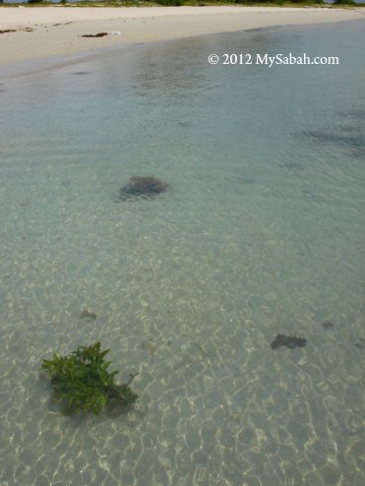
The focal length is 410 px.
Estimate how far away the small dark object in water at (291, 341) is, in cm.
287.5
